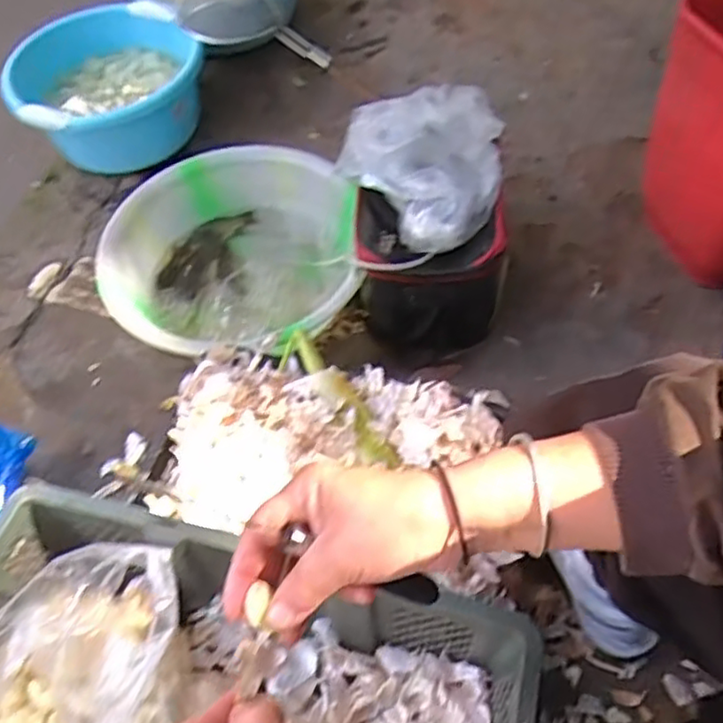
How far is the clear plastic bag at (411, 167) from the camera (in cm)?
88.3
